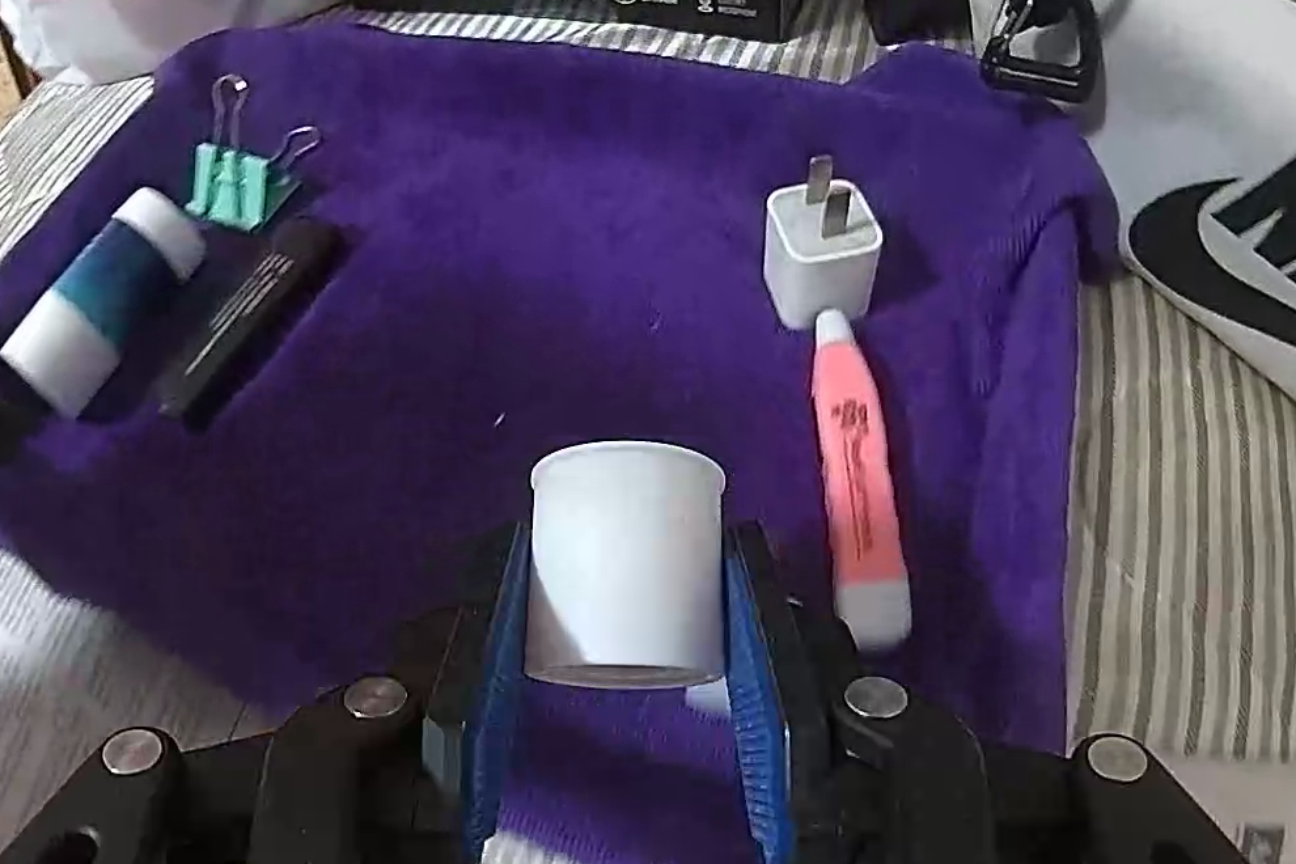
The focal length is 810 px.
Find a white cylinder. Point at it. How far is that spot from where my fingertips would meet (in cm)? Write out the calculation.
Where the fingertips would meet: pixel (633, 564), depth ≈ 12.9 cm
White cylinder: pixel (626, 533), depth ≈ 10.2 cm
Forward = object depth - fingertip depth = 10.2 - 12.9 = -2.7 cm
Right of the fingertips ≈ -0.1 cm
Down from the fingertips ≈ -1.2 cm
Straight-line distance = √(forward² + right² + down²) = √((-2.7)² + (-0.1)² + (-1.2)²) = 3.0 cm
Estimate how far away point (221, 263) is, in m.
0.254
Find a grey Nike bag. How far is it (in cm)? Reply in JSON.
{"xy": [1280, 18], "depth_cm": 13.1}
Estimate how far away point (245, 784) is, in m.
0.068
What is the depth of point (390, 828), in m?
0.065
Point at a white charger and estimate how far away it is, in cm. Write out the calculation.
Location: (822, 244)
Edge pixels: (824, 157), (824, 310)
Size in pixels = 310 - 157 = 153 px
Real size ≈ 4.0 cm
Distance = focal length × real size / size in pixels = 810 × 4.0 / 153 = 21.2 cm
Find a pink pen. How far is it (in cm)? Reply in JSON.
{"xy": [873, 597], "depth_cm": 15.8}
